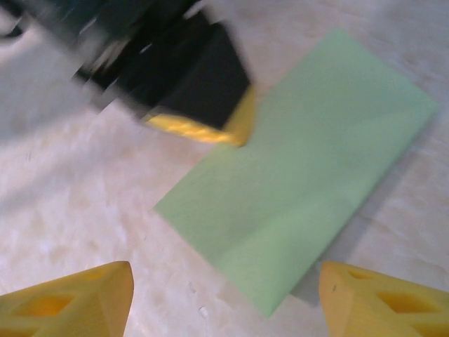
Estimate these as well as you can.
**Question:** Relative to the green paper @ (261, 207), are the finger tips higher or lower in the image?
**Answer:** In the image, the finger tips appear lower than the green paper @ (261, 207).

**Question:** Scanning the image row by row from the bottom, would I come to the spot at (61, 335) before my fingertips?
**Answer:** Yes.

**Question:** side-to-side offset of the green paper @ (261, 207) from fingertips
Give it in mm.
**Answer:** Looks like 25 mm to the right.

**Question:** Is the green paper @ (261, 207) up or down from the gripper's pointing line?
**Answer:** Move the gripper down.

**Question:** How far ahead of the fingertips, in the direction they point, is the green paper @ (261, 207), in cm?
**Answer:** Roughly 9.0 cm.

